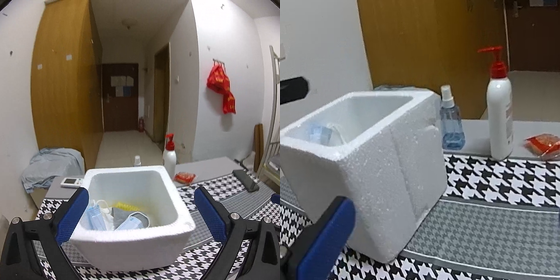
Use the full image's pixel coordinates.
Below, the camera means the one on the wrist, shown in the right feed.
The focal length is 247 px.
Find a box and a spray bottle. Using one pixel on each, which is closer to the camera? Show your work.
Box: pixel (384, 168), depth ≈ 24.3 cm
Spray bottle: pixel (451, 123), depth ≈ 49.2 cm
Compare the depths: 24.3 < 49.2
Closer: box
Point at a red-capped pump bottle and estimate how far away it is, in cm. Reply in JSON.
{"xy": [499, 112], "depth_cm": 40.7}
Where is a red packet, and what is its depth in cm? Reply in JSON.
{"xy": [549, 145], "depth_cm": 43.0}
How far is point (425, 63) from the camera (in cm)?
155.6
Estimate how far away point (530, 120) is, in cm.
227.5
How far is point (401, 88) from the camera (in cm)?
166.0
